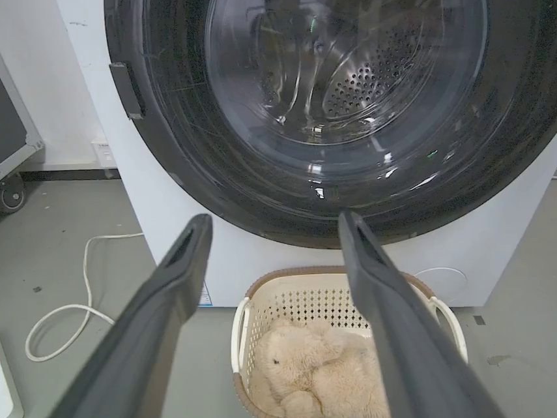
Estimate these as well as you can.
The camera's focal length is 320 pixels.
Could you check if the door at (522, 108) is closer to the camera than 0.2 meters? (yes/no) no
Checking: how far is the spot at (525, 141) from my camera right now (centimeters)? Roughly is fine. About 34 centimeters from the camera.
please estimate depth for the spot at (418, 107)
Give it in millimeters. Somewhere near 404 millimeters.
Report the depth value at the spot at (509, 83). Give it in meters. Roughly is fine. 0.32 meters from the camera.
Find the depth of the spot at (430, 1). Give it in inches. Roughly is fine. About 13 inches from the camera.
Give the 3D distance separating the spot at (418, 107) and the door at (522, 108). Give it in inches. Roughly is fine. Looks like 4 inches.
